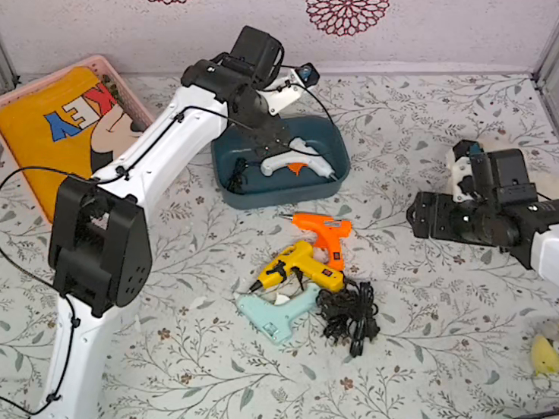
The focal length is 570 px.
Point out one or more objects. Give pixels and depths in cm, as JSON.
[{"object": "black cord of white gun", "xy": [235, 186], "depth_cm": 102.6}, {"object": "mint green hot glue gun", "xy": [274, 319], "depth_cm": 87.8}, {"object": "orange hot glue gun", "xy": [329, 231], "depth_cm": 97.9}, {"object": "black bundled power cords", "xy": [349, 314], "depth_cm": 87.4}, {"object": "yellow hot glue gun", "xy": [298, 258], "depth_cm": 94.0}]
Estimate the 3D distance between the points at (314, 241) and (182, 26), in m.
0.522
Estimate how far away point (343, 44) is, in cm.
123.7
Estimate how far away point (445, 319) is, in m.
0.899
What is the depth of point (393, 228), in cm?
100.8
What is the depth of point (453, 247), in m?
0.981
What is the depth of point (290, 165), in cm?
107.1
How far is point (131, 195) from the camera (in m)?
0.561
